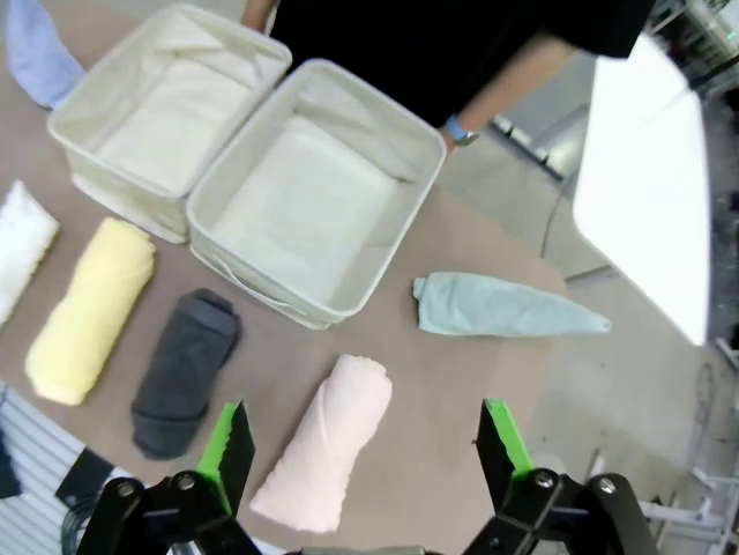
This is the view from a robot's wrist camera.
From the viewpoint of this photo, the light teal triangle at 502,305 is five hundred thirty-six millimetres away.
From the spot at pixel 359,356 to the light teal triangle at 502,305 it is one hundred ninety-nine millimetres.
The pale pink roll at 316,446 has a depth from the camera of four hundred fifty millimetres.
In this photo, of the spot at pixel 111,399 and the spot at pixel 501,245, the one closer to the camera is the spot at pixel 111,399.
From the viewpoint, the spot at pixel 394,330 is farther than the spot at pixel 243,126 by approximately one hundred twenty millimetres.
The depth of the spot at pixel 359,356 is five hundred sixteen millimetres.
